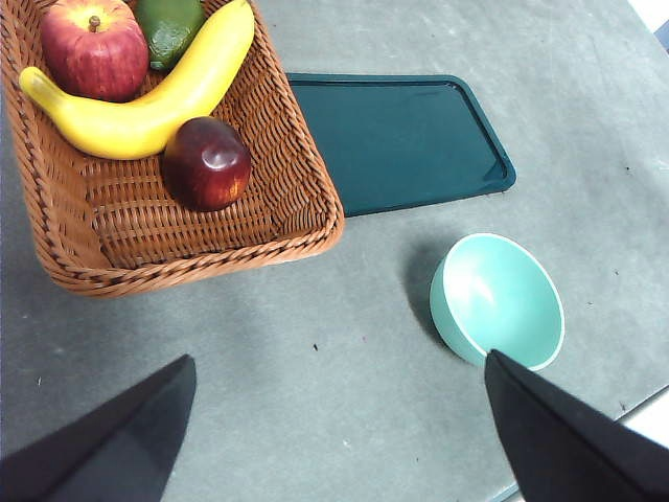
Operator: Could you work out how far sideways the hand must move to line up with the red apple? A rough figure will do.
Robot: For the fingers to line up with the red apple, the hand should shift 166 mm left.
Operator: Tell me the end-effector-frame translation to the green fruit. A rough figure will do.
Robot: Reaching the green fruit means the fingers travel 134 mm left, 108 mm up and 310 mm forward.
Operator: In gripper coordinates, how is the yellow banana offset from the fingertips? A rough figure will do.
Robot: The arm brings its fingertips to the yellow banana by translating the gripper 136 mm left, 53 mm up and 261 mm forward.
Operator: How far is the wicker basket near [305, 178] from where the fingertips are? A rough figure will do.
Robot: The wicker basket sits 263 mm from the gripper's fingertips.
Operator: Relative to the gripper, how far over to the left or right is the dark flat tray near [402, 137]? A rough figure will do.
Robot: The horizontal offset in the image from the tool tip to the dark flat tray is 64 mm right.
Operator: find the forward offset of the plum from the fingertips along the tool axis
A rough figure will do.
Robot: The approach depth from the fingertips to the plum is about 220 mm.
Operator: what is distance of the dark flat tray to the camera
A rough figure will do.
Robot: The camera depth at the dark flat tray is 510 mm.
